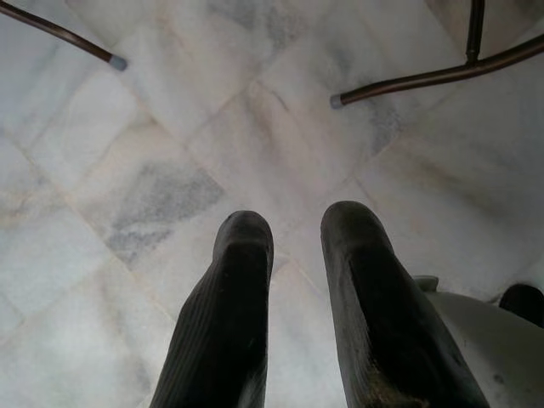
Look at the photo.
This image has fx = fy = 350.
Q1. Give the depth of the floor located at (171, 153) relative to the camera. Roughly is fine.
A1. around 69 centimetres

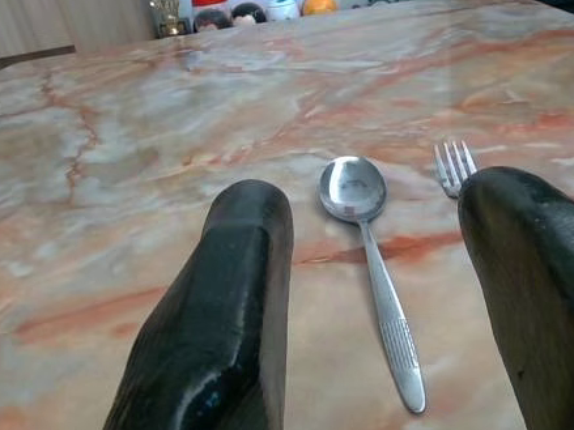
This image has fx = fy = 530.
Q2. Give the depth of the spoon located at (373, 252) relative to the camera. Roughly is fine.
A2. around 24 centimetres

